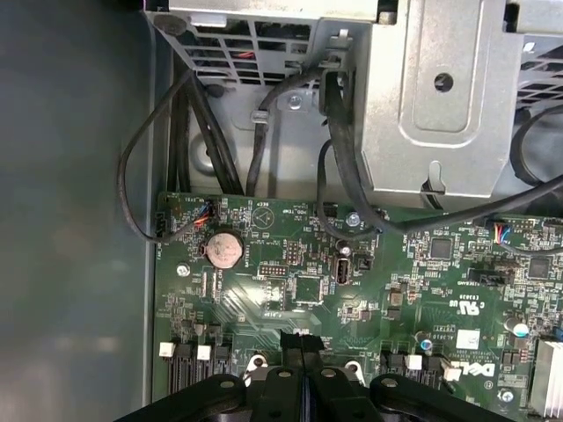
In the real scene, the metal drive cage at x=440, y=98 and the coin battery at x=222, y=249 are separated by thirteen centimetres, point to point.
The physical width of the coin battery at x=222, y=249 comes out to two centimetres.
